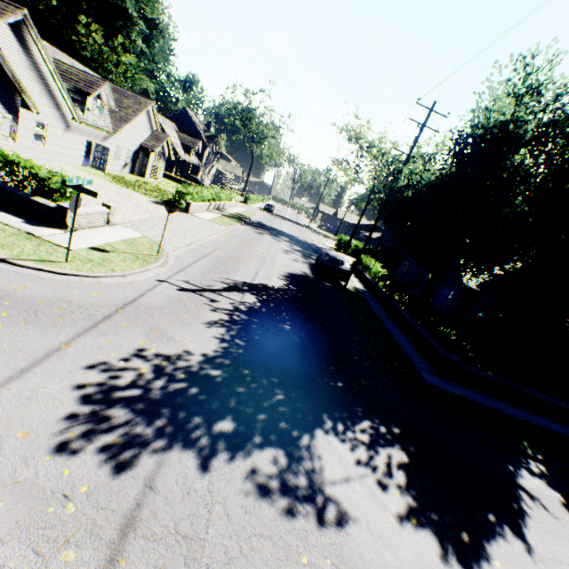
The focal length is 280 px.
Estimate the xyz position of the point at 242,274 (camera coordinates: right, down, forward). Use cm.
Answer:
(-208, -50, 1402)

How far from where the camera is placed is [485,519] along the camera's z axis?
5.66 m

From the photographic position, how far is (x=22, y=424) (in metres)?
3.97

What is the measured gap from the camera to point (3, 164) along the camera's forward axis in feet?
37.1

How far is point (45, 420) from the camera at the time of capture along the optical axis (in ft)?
13.6

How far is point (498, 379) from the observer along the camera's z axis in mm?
11820

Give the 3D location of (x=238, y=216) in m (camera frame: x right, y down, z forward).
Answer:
(-5.33, -7.92, 33.12)

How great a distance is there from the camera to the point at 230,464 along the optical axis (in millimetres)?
4641

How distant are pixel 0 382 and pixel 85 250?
246 inches

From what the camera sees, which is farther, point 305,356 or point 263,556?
point 305,356

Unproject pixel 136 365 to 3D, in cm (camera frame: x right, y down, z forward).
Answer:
(-302, 166, 580)

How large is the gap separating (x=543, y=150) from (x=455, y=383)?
11136 millimetres

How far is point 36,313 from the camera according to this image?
6062mm

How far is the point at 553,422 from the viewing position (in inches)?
462

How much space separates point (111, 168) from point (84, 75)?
296 inches

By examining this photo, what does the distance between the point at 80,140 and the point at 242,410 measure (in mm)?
26886

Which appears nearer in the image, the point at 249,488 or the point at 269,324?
the point at 249,488

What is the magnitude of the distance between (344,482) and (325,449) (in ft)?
2.19

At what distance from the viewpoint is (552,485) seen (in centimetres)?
770

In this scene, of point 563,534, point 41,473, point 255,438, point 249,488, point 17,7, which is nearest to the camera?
point 41,473

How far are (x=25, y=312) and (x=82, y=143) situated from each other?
928 inches

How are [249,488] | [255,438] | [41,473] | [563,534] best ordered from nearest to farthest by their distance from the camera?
1. [41,473]
2. [249,488]
3. [255,438]
4. [563,534]

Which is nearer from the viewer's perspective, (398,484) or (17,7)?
(398,484)
